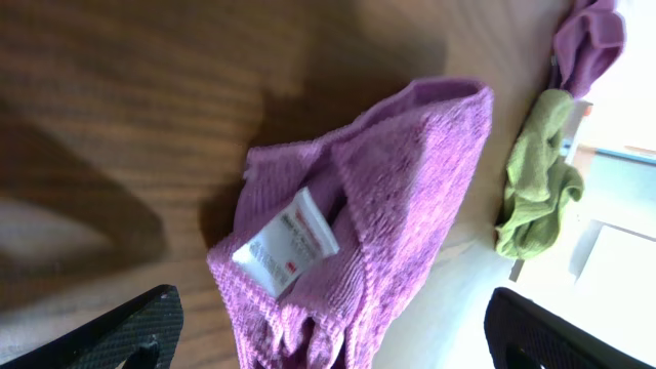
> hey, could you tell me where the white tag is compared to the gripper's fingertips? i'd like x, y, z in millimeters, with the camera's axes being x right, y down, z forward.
(-11, -16, 12)
